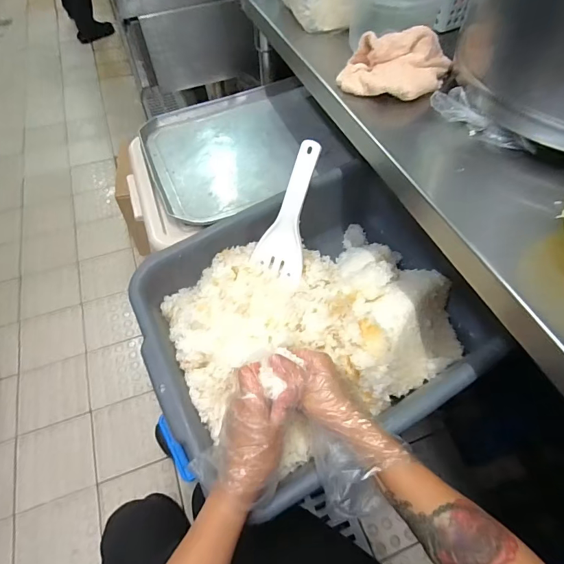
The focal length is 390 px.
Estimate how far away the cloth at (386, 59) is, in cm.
55.4
